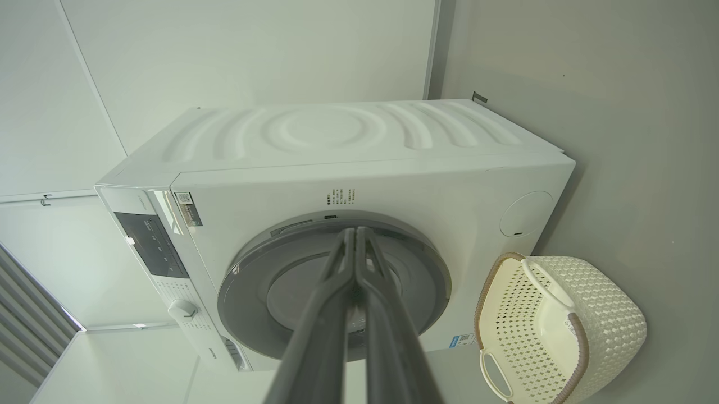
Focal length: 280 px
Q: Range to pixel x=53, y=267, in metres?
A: Roughly 0.988 m
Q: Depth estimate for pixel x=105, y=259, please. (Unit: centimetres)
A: Roughly 100.4 cm
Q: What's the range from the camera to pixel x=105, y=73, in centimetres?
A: Roughly 73.2 cm
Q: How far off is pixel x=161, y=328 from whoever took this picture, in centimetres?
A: Roughly 126.3 cm
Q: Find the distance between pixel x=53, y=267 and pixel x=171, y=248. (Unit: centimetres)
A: Roughly 106.1 cm
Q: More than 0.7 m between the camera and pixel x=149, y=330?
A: Yes
